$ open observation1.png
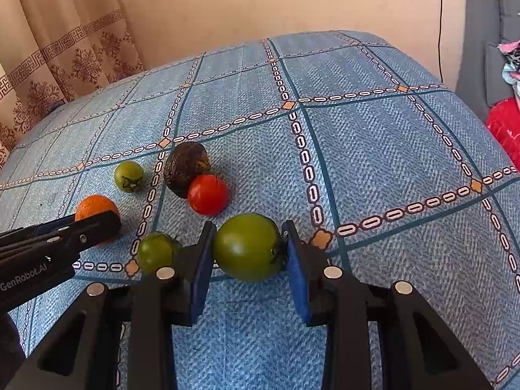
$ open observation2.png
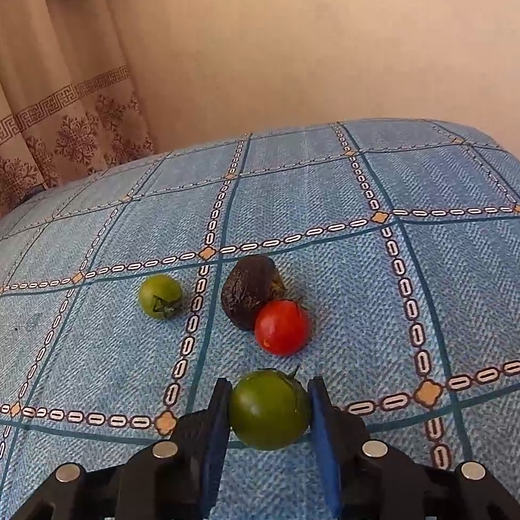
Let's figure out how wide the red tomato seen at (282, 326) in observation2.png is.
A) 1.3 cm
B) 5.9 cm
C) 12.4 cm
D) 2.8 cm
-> D
